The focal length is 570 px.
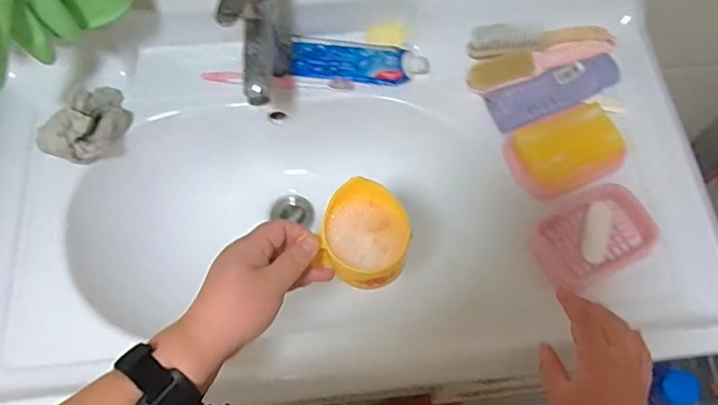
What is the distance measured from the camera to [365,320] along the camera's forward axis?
59.7 centimetres

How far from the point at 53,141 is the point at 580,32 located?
2.018 ft

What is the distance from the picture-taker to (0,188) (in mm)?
644

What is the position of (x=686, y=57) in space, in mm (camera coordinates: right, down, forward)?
(568, -249, 969)

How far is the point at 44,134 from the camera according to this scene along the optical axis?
65.0 cm

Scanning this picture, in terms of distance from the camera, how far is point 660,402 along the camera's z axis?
36.45 inches

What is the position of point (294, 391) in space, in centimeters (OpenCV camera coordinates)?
(-6.1, 18.2, 53.7)

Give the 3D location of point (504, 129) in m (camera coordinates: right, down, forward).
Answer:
(0.178, -0.088, 0.685)

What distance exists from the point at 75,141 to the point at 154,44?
0.15 metres

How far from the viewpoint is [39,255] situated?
62.4 cm

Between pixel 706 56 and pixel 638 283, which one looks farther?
pixel 706 56

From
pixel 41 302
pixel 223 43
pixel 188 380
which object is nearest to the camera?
pixel 188 380

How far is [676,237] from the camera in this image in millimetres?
578

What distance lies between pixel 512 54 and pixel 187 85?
41.1cm

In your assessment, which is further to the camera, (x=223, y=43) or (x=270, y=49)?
(x=223, y=43)

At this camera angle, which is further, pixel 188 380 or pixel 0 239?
pixel 0 239

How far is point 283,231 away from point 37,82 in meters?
0.43

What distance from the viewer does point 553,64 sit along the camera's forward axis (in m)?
0.69

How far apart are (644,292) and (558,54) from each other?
31.3cm

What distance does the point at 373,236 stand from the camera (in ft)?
1.57

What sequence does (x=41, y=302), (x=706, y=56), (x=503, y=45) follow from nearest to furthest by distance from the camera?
(x=41, y=302) → (x=503, y=45) → (x=706, y=56)

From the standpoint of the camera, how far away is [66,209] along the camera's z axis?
2.165 feet

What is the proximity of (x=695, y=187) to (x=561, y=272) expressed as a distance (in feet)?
0.54
